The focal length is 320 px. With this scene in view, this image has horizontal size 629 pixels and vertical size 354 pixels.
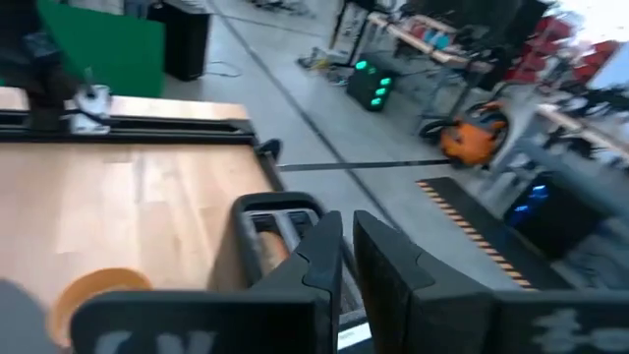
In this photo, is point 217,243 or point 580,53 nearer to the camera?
point 217,243

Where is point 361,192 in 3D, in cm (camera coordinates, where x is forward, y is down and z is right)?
(220.6, 12.2, 33.2)

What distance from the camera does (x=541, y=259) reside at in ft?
7.167

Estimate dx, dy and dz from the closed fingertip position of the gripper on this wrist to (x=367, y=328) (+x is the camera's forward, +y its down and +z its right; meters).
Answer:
(0.161, 0.113, 0.035)

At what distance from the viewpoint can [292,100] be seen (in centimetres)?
309.7

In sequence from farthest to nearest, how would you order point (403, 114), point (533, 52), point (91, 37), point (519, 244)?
1. point (533, 52)
2. point (403, 114)
3. point (519, 244)
4. point (91, 37)

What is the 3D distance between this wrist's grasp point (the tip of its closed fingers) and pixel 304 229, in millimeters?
255

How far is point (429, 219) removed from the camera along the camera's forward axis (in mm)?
2180

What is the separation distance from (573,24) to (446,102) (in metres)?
2.345

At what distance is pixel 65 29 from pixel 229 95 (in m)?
1.403

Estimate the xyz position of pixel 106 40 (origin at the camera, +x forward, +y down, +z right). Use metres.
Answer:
(1.523, -0.645, -0.998)

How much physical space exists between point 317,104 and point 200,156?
2669 millimetres

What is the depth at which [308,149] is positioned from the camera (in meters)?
2.452

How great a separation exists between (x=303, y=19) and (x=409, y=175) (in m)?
4.323

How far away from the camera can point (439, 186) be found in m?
2.610

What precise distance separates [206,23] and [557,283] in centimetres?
320.9

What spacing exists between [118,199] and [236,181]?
200 mm

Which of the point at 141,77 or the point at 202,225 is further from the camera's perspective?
the point at 141,77

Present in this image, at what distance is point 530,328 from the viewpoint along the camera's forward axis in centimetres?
3.4

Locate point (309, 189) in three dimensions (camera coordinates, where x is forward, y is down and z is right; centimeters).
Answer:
(206.7, 9.6, -2.7)

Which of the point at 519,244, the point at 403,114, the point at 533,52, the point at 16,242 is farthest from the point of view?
the point at 533,52

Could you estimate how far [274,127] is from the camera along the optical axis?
8.477 ft

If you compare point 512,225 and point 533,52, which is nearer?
point 512,225

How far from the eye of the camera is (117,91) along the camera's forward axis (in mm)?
1668

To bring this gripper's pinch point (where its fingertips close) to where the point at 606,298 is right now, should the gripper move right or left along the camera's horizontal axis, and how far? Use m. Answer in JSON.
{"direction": "right", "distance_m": 0.021}

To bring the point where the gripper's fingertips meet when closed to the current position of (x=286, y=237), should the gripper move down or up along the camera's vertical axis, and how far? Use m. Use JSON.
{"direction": "down", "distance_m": 0.049}

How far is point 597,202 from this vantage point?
6.667 feet
